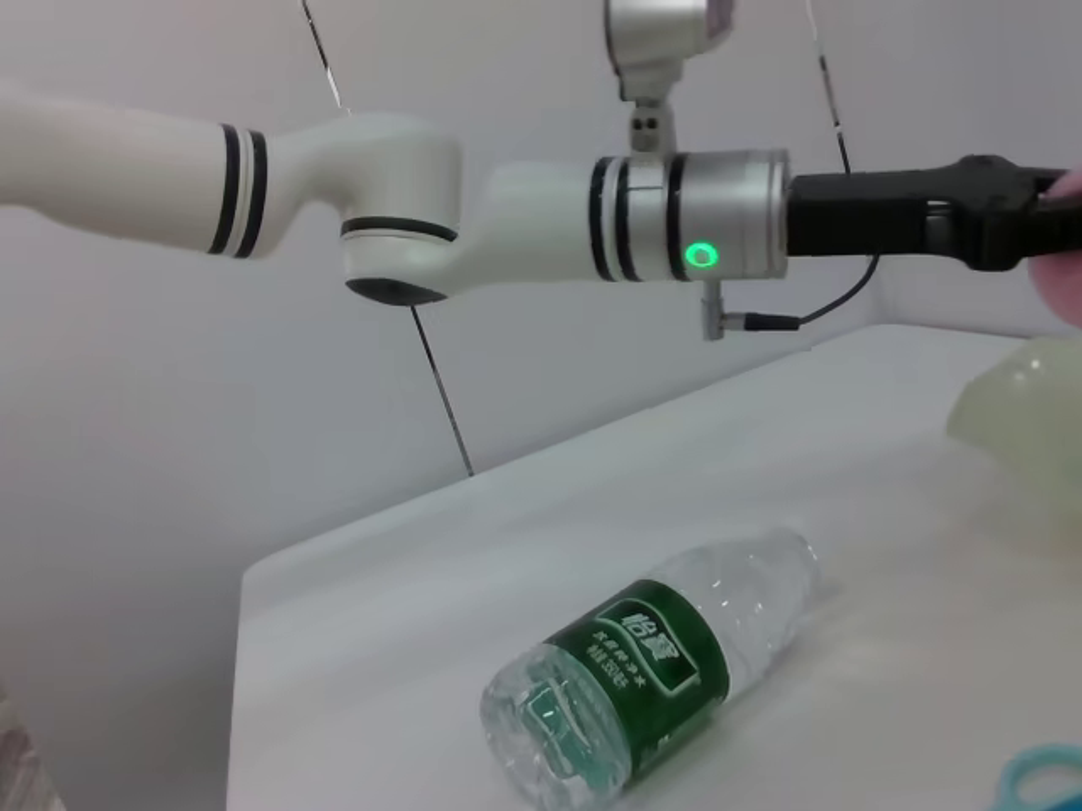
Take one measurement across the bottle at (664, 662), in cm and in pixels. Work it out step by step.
Physical span: about 16.9 cm
Endpoints: (504, 770), (815, 562)
Span in the image = sqrt((815 - 504)^2 + (770 - 562)^2) = 374 px
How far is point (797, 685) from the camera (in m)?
0.42
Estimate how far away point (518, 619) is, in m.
0.56
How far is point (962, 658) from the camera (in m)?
0.40
